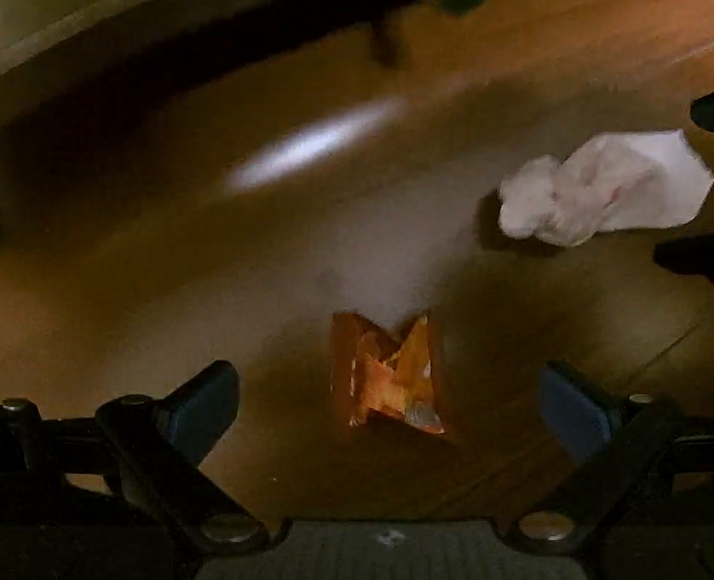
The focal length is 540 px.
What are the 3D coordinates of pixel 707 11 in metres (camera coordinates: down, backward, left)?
(-0.188, -0.278, -0.241)

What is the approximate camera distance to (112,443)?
0.084 m

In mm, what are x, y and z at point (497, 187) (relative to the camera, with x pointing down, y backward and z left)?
(-48, -249, -67)

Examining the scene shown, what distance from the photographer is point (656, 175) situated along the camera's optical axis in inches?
9.61

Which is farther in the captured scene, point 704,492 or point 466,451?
point 466,451

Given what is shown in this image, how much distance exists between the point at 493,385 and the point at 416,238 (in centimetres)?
7.6

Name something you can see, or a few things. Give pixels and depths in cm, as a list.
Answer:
- wooden floor (107,336): 22.6 cm

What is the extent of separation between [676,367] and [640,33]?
19.8 cm

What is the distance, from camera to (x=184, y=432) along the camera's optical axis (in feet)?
0.342

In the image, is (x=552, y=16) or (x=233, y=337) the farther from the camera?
(x=552, y=16)

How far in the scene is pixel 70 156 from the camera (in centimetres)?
23.1

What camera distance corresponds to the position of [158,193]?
23.4 centimetres

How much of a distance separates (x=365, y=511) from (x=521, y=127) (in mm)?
198

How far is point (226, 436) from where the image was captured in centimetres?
22.6

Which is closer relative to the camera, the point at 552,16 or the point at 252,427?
the point at 252,427

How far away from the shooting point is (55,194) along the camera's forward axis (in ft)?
0.752

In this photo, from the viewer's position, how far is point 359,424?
231 millimetres

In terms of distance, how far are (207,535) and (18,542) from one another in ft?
0.085
